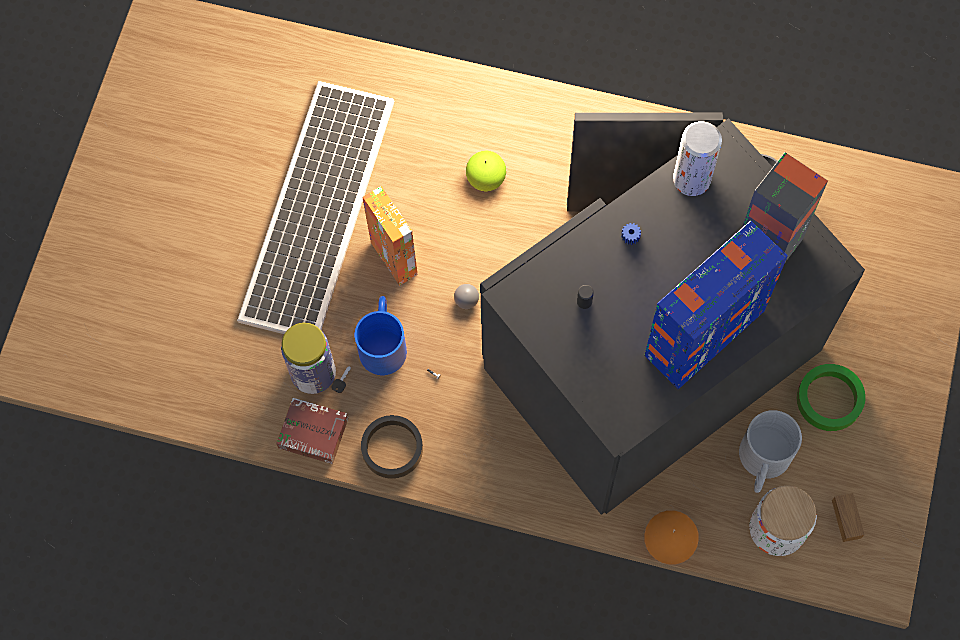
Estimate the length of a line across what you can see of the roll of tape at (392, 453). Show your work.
Physical size ≈ 9.9 cm
Endpoints: (392, 415), (392, 478)
Size in pixels = 478 - 415 = 63 px
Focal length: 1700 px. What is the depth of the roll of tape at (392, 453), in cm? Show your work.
Depth = focal length · physical size / size in pixels = 1700 · 9.9 / 63 = 267.1 cm
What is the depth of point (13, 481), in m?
3.393
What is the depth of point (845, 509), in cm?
253.8
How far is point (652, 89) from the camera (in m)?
3.674
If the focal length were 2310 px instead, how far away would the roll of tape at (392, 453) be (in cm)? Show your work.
Depth = focal length · physical size / size in pixels = 2310 · 9.9 / 63 = 363.0 cm
